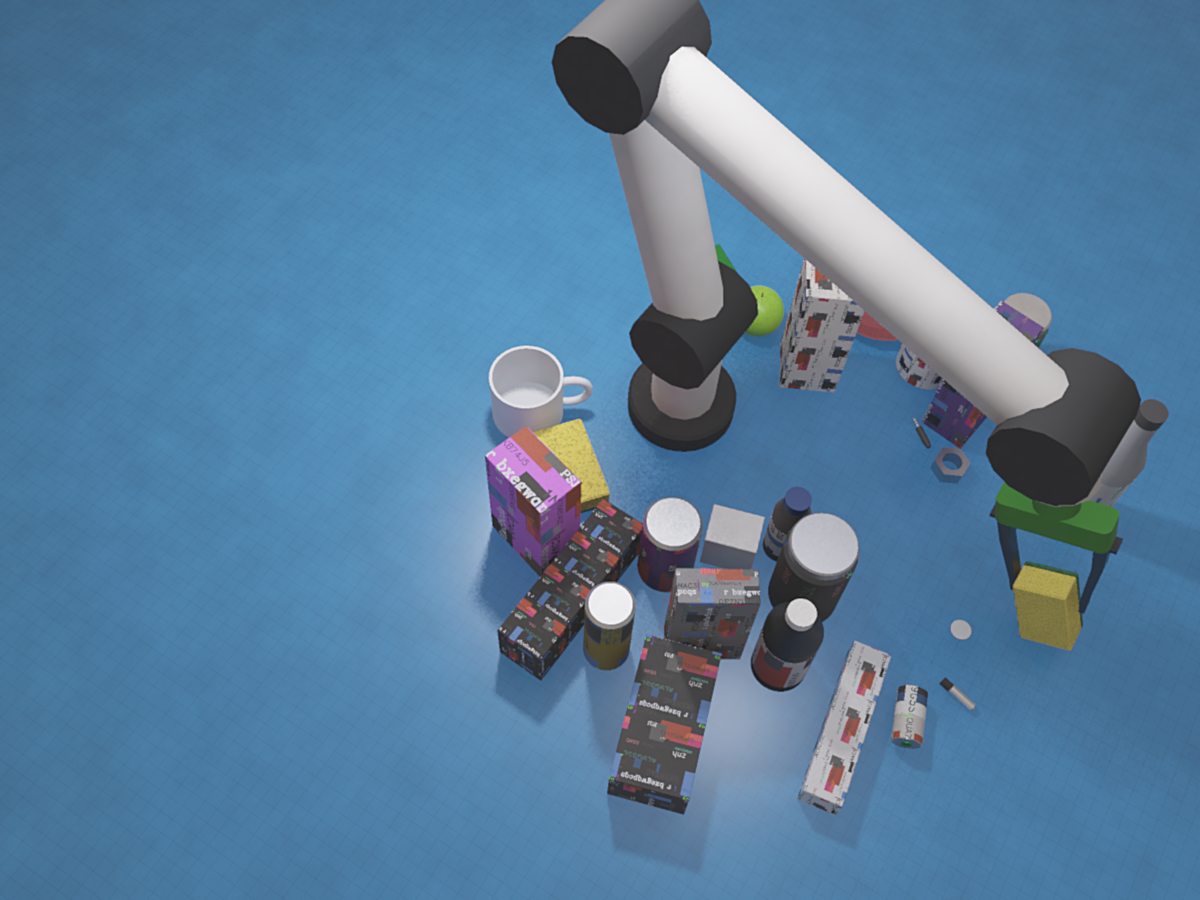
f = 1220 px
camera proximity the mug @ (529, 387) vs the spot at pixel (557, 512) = the spot at pixel (557, 512)
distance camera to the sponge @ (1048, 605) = 4 ft
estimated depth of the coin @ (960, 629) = 5 ft
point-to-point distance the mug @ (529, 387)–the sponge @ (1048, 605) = 2 ft
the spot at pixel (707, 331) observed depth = 4 ft
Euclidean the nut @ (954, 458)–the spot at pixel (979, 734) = 1 ft
